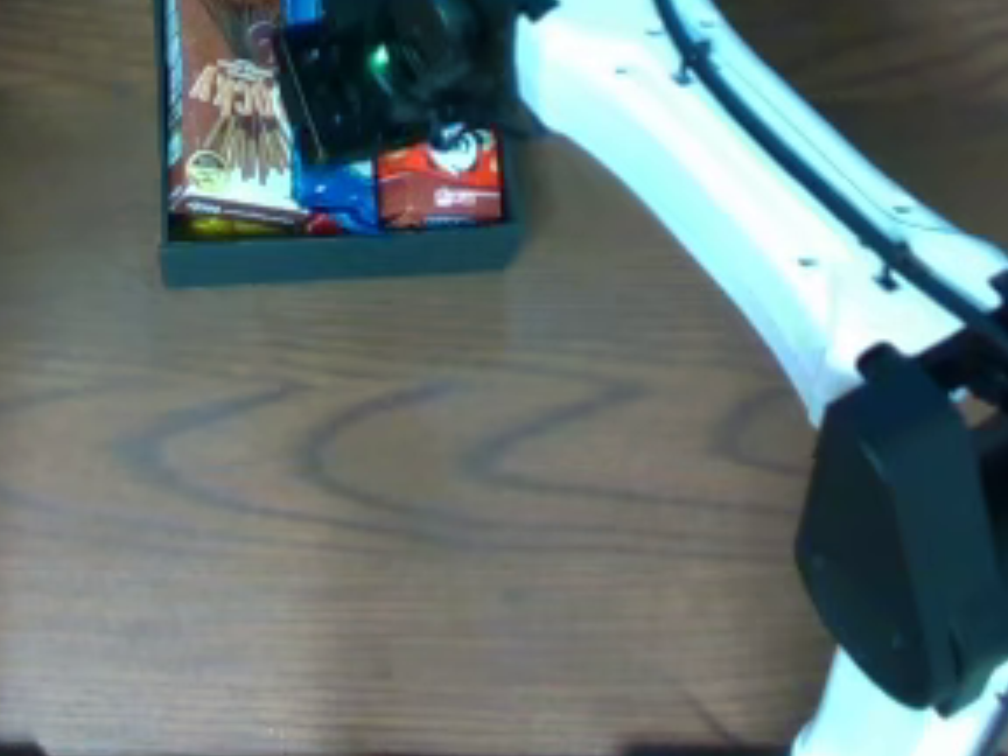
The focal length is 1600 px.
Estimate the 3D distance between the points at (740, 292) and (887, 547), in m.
0.097
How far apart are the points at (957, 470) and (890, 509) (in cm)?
2.1
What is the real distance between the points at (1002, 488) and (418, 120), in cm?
30.8
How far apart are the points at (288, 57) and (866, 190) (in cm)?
29.9
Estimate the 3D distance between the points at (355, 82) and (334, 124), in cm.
2.1
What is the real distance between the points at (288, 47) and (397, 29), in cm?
5.5
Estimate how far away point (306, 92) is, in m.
0.722
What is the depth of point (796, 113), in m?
0.510
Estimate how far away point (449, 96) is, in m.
0.689
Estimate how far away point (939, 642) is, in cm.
46.2
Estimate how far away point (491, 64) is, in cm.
59.4
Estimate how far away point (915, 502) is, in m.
0.438
